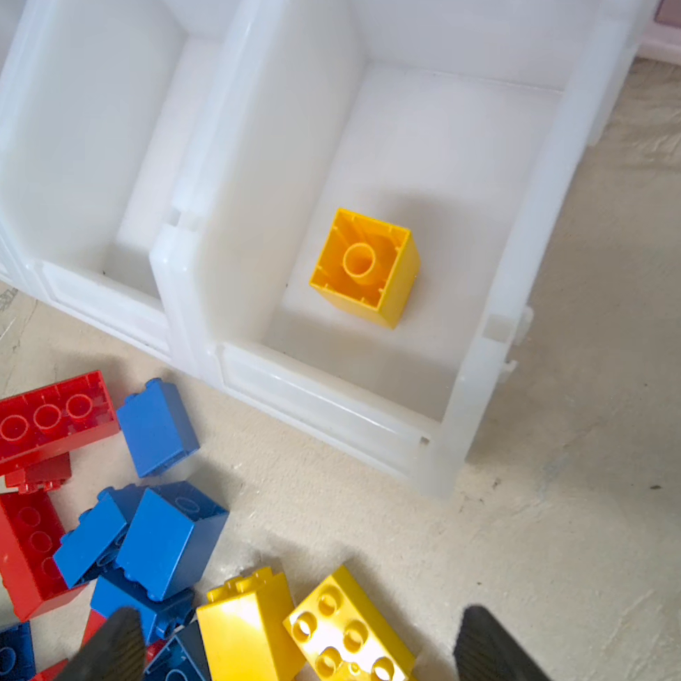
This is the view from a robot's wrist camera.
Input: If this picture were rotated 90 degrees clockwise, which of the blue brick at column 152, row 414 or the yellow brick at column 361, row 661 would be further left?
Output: The yellow brick
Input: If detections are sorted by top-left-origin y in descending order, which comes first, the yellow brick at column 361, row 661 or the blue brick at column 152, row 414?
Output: The yellow brick
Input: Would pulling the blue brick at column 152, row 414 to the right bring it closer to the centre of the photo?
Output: Yes
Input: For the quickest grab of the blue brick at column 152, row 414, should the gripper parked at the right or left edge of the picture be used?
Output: Left
